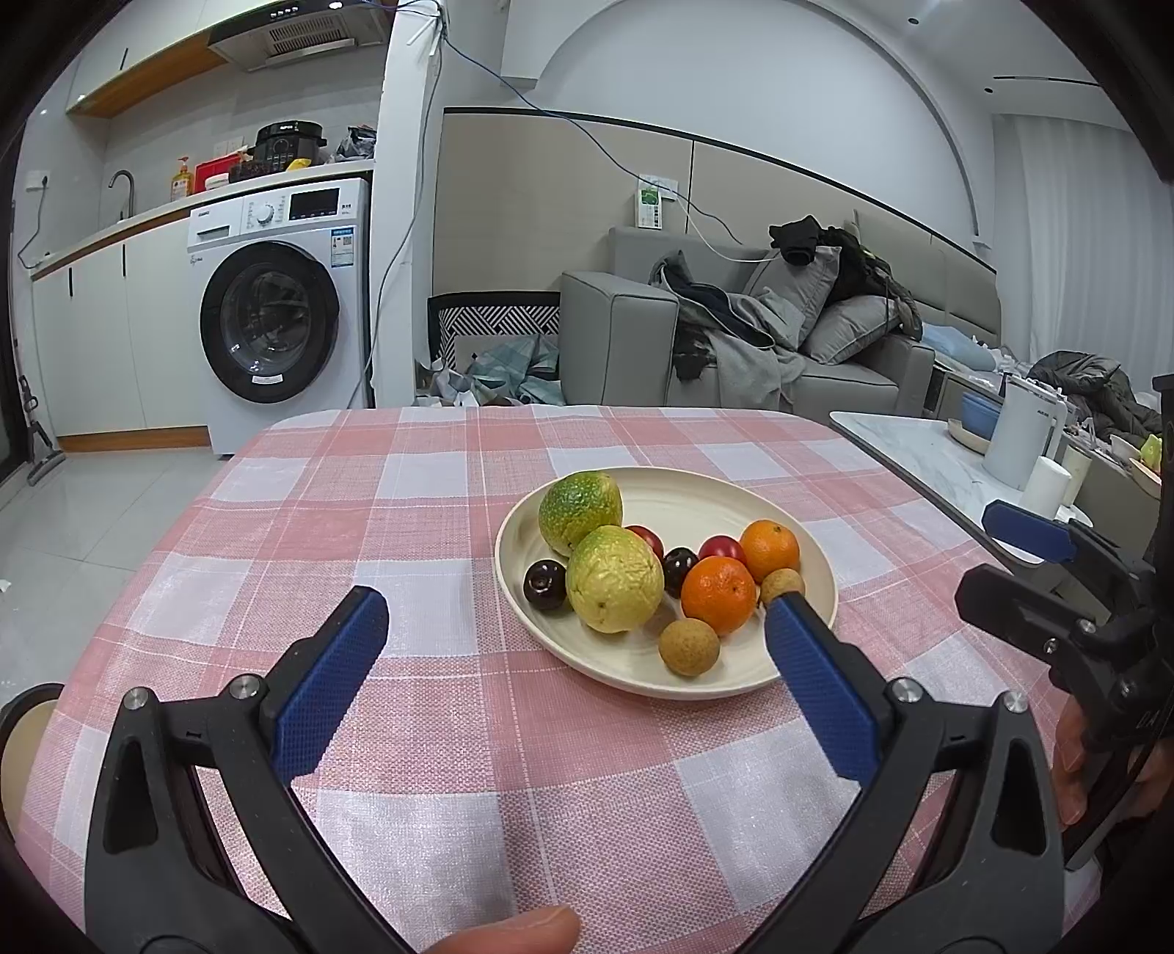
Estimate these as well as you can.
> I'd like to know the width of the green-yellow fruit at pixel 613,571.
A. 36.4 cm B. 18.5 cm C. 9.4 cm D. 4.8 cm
D
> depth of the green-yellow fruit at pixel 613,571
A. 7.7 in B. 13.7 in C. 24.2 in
A
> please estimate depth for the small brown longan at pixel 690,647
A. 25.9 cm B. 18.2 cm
B
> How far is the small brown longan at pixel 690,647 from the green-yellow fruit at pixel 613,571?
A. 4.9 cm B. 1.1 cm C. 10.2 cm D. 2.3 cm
A
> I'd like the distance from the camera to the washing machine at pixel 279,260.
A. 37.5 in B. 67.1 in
A
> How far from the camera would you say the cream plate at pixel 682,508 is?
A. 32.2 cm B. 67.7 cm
A
